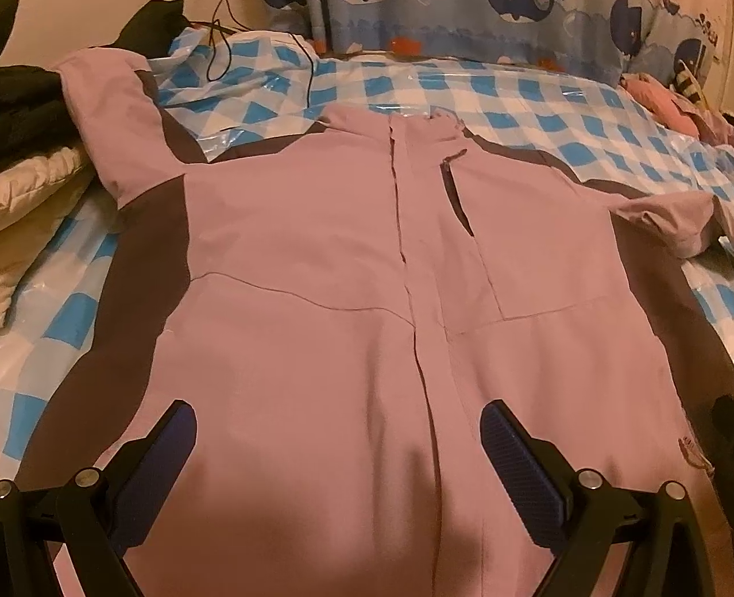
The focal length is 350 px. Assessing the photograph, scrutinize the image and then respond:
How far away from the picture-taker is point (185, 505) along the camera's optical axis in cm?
14.7

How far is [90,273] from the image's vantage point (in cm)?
28.0

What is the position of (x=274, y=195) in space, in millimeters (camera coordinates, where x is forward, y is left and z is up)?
(295, 81, 92)

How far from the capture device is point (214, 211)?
0.272 meters

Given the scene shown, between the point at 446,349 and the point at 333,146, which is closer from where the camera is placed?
the point at 446,349

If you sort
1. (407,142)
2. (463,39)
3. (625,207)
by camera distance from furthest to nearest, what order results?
(463,39) > (407,142) > (625,207)

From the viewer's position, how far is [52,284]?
0.827 feet

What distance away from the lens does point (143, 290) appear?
0.758 feet

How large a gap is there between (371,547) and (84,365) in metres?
0.235

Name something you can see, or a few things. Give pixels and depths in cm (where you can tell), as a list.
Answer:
- blue-and-white checked bed cover [453,97]: 58.0 cm
- black cable [219,37]

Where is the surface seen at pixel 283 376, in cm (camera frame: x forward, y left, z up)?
(19.8, 4.8, -4.5)

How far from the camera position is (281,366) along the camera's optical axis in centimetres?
20.2

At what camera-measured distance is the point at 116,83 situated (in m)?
0.273

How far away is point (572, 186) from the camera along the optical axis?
13.63 inches

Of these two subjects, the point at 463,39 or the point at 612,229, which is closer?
the point at 612,229

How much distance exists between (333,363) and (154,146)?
277 millimetres

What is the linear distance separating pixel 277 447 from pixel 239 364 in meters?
0.057

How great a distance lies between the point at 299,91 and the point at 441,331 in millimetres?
581
